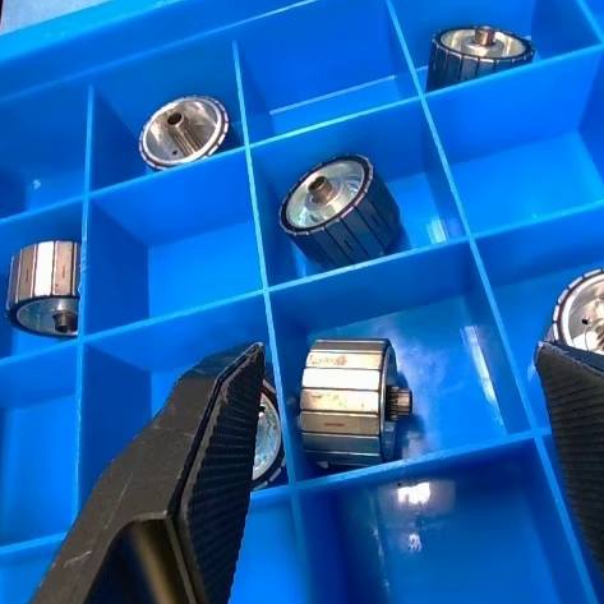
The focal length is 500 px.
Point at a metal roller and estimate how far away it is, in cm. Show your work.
Pixel: (354, 400)
Edge pixels: (300, 402), (411, 402)
Size in the image = 411 − 300 = 111 px
True size ≈ 2.9 cm
Distance = focal length × true size ÷ size in the image = 500 × 2.9 ÷ 111 = 13.1 cm
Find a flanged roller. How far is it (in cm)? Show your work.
Pixel: (340, 210)
Edge pixels: (295, 243), (386, 187)
Size in the image = √((386 − 295)² + (243 − 187)²) = 107 px
True size ≈ 3.2 cm
Distance = focal length × true size ÷ size in the image = 500 × 3.2 ÷ 107 = 15.0 cm
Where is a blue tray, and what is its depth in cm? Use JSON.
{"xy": [535, 174], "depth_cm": 17.2}
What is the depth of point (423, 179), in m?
0.178
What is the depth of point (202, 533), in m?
0.066
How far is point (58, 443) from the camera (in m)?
0.166
